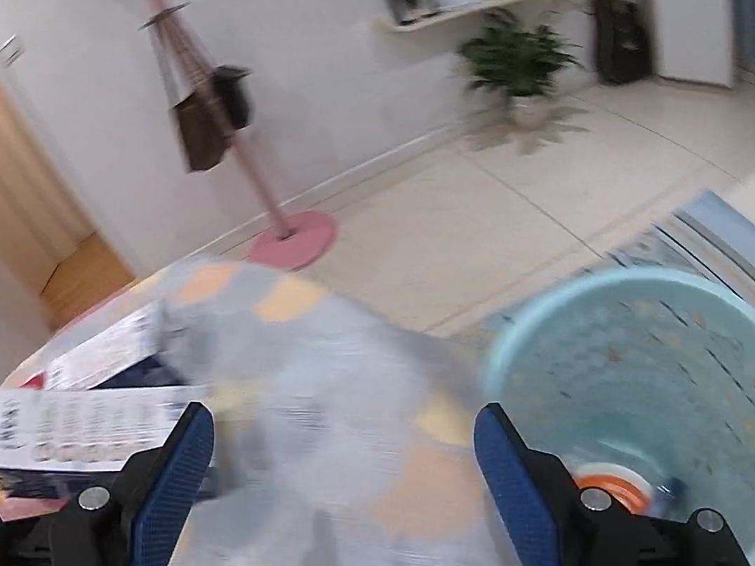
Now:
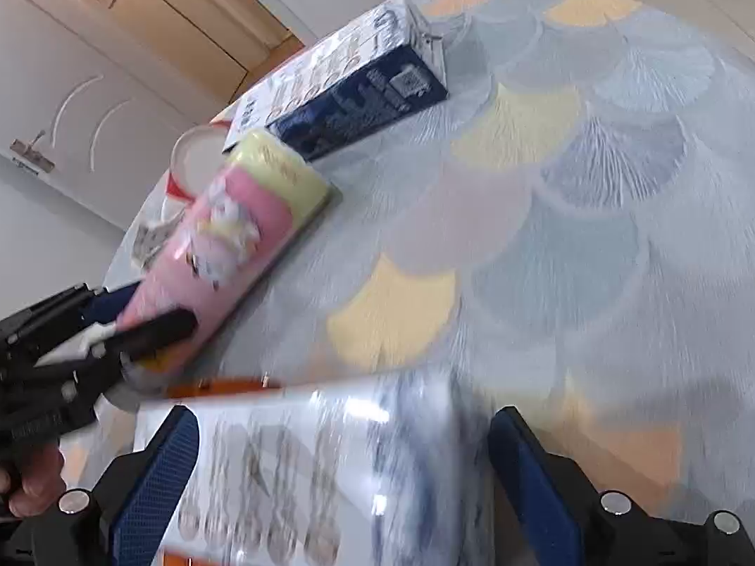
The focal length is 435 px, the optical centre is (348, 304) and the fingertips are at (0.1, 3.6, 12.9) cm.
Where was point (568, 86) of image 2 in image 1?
[257, 378]
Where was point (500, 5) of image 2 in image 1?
[229, 296]
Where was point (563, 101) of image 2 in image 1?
[253, 393]
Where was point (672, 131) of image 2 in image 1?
[320, 411]
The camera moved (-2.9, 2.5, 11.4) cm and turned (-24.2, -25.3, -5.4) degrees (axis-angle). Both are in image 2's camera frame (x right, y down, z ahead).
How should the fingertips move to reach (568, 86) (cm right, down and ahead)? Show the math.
Same point in image 1: (257, 378)
Lens distortion: too large to triangulate
Depth by eye ≈ 15.4 cm
Right of the camera ≈ 9.6 cm
Down from the camera ≈ -9.5 cm
From the fingertips = (right, down, depth) - fingertips = (9.6, -9.5, 15.4) - (0.1, 3.6, 12.9) = (9.5, -13.1, 2.5) cm
Would the fingertips close on that exact spot? no
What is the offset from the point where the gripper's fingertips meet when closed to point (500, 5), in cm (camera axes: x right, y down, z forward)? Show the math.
Same point in image 1: (229, 296)
Lens distortion: too large to triangulate
Depth by eye ≈ 19.9 cm
Right of the camera ≈ 8.9 cm
Down from the camera ≈ -17.6 cm
From the fingertips = (right, down, depth) - fingertips = (8.9, -17.6, 19.9) - (0.1, 3.6, 12.9) = (8.8, -21.2, 7.0) cm
Would the fingertips close on that exact spot? no
